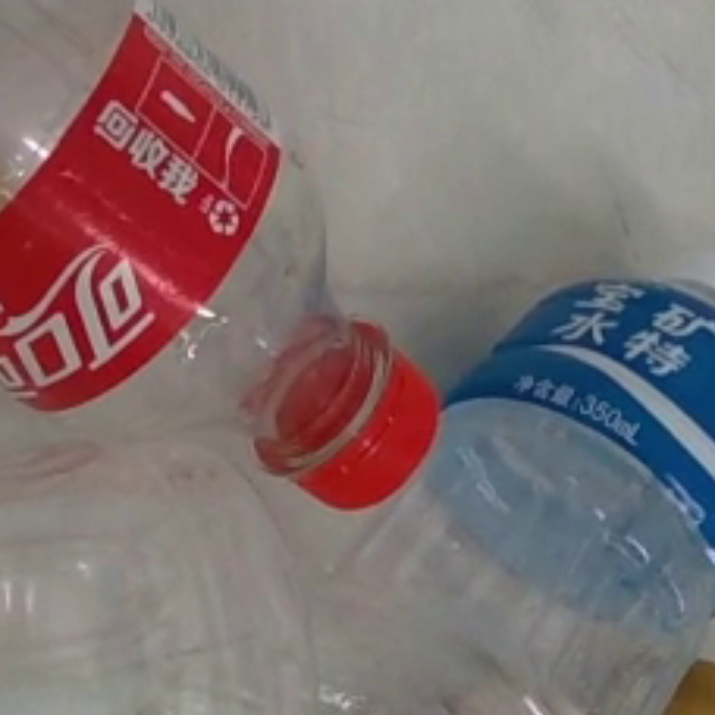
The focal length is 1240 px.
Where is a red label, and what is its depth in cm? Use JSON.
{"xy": [127, 230], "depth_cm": 16.4}
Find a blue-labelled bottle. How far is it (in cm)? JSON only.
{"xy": [515, 616], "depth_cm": 21.3}
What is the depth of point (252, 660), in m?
0.239
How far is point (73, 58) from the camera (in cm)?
16.0
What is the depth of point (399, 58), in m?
0.289
